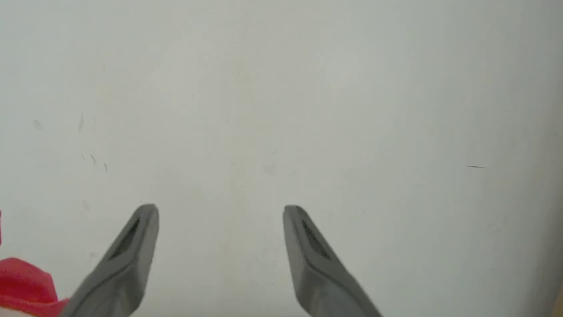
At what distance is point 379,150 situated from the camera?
0.578m

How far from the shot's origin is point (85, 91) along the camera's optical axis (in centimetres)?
46.0

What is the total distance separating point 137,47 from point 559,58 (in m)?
0.683

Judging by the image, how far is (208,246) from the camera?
1.747ft

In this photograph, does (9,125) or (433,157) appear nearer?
(9,125)

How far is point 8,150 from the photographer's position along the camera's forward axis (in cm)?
43.8

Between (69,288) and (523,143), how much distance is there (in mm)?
809

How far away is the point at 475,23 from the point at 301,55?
0.920ft

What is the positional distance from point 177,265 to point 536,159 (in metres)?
0.651

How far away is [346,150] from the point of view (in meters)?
0.566

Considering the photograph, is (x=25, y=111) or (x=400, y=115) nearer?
(x=25, y=111)

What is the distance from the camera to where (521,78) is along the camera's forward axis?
616 millimetres

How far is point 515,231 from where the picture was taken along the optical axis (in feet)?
2.143

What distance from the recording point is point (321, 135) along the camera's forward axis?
55.4 centimetres

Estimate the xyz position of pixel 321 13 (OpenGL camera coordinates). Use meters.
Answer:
(0.055, 0.213, -0.530)

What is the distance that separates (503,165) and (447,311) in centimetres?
28.4

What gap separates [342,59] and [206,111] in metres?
0.223

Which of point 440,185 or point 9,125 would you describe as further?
point 440,185

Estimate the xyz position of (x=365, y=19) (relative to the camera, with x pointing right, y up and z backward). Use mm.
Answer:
(122, 206, -546)

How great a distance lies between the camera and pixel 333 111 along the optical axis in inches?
21.77

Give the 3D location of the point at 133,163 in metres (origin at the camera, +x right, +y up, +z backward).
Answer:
(-0.231, -0.005, -0.489)
